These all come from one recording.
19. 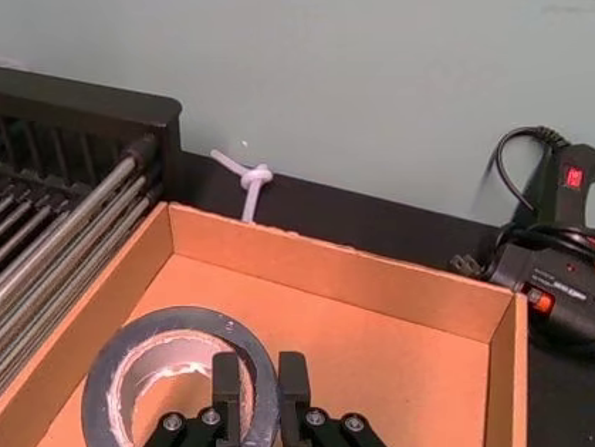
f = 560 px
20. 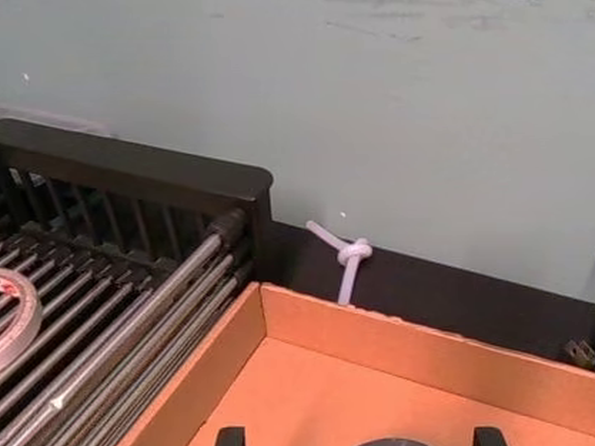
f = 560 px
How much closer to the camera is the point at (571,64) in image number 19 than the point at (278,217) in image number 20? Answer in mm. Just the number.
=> 121
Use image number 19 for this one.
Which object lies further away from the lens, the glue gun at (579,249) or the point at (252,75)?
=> point at (252,75)
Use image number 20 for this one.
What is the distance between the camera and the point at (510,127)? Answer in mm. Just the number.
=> 315
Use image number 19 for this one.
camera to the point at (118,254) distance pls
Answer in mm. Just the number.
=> 292
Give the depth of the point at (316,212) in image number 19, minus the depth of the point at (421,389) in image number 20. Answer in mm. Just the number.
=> 103
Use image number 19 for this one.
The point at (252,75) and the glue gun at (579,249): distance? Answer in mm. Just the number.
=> 229
